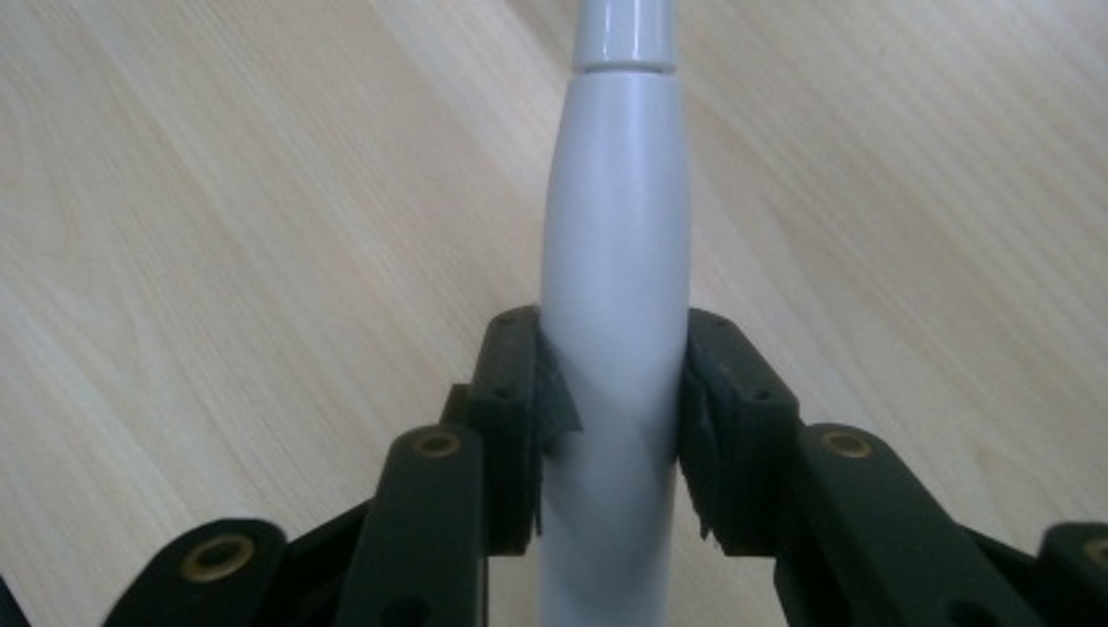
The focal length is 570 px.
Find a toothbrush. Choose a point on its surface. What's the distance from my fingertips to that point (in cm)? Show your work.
Where the fingertips would meet: at (598, 346), depth ≈ 11.2 cm
Toothbrush: at (612, 312), depth ≈ 8.5 cm
Ahead = object depth - fingertip depth = 8.5 - 11.2 = -2.7 cm
Right of the fingertips ≈ 0.0 cm
Down from the fingertips ≈ -0.7 cm
Distance = √(ahead² + right² + down²) = √((-2.7)² + 0.0² + (-0.7)²) = 2.8 cm
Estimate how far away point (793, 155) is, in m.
0.188
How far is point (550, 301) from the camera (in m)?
0.090
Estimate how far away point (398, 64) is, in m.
0.192
